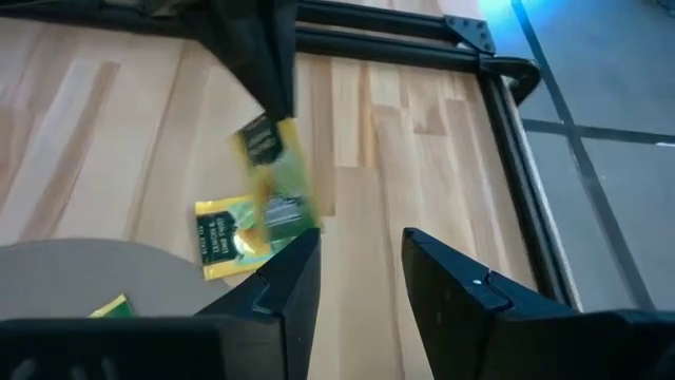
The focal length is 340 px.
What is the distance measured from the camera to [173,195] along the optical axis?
0.953 ft

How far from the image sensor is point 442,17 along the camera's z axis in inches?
17.27

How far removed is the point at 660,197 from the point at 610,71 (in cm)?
82.3

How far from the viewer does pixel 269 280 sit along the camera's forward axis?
7.1 cm

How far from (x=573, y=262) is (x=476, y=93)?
4.011 ft

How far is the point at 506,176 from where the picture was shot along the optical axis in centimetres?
36.2

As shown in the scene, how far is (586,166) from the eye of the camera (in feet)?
5.102

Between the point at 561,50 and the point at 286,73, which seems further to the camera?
the point at 561,50

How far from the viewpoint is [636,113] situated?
1.793 m

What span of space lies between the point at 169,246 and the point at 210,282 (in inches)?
1.76

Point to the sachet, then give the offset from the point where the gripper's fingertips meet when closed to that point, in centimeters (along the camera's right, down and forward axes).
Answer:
(227, 241), offset (-9.9, 2.3, 16.8)

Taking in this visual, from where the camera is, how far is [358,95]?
38.0 centimetres

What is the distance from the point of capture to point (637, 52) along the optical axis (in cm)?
208.0

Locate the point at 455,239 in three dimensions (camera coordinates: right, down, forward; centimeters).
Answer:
(11.0, 4.6, 31.8)

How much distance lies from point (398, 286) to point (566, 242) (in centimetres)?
136.6

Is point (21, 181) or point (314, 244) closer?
point (314, 244)

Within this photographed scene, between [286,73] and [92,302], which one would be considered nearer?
[286,73]

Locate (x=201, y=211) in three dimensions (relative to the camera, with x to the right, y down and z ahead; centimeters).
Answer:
(-11.2, 1.9, 28.6)
